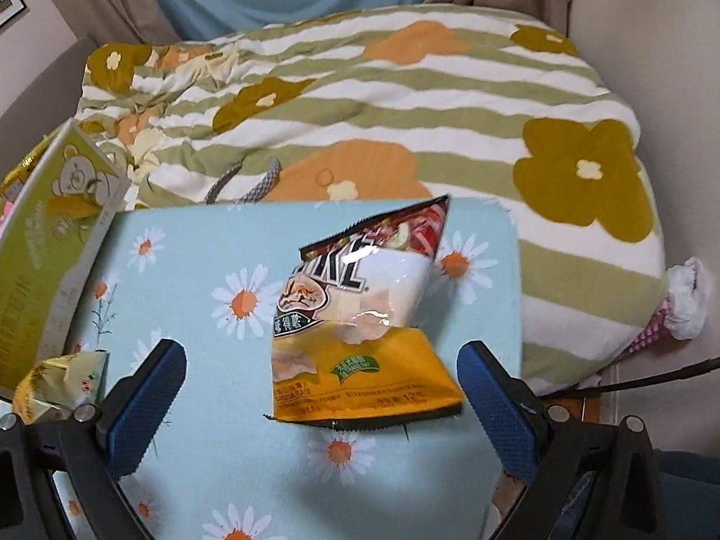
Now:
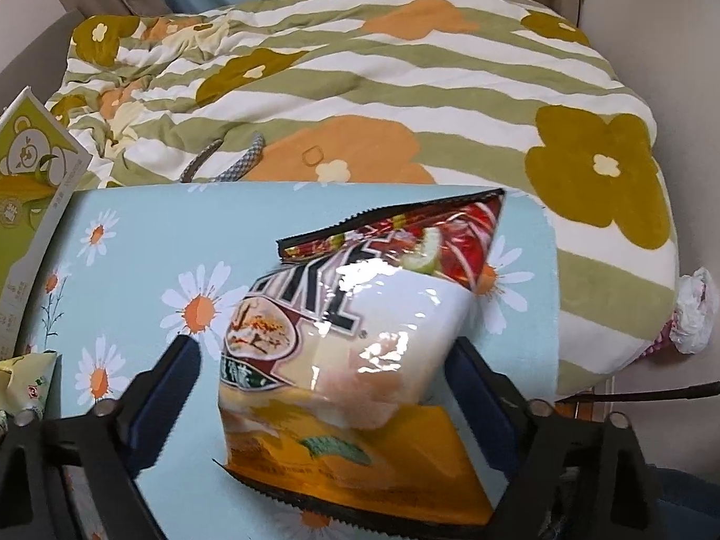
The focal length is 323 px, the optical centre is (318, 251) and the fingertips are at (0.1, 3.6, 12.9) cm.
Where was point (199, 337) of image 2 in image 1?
[245, 321]
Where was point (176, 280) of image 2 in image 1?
[223, 280]
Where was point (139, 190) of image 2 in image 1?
[180, 210]
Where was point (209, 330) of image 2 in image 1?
[252, 315]
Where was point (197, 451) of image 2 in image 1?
[249, 410]
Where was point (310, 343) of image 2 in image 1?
[334, 298]
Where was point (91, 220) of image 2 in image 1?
[137, 235]
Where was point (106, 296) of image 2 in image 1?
[159, 297]
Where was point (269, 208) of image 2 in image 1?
[295, 221]
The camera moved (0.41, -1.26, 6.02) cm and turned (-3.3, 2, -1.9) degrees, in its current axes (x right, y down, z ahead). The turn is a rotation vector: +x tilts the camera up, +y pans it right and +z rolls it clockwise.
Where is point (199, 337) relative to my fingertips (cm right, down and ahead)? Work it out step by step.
In image 1: (245, 321)
Lens distortion: too large to triangulate
Estimated depth ≈ 17.1 cm
Right of the camera ≈ -6.8 cm
Down from the camera ≈ 4.9 cm
From the fingertips = (right, down, depth) - fingertips = (-6.8, 4.9, 17.1) - (0.1, 3.6, 12.9) = (-6.9, 1.3, 4.2) cm
Between the fingers? no
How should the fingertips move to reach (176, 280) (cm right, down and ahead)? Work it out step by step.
In image 1: (223, 280)
Lens distortion: too large to triangulate
Estimated depth ≈ 19.3 cm
Right of the camera ≈ -9.2 cm
Down from the camera ≈ 1.9 cm
From the fingertips = (right, down, depth) - fingertips = (-9.2, 1.9, 19.3) - (0.1, 3.6, 12.9) = (-9.3, -1.7, 6.4) cm
Between the fingers? no
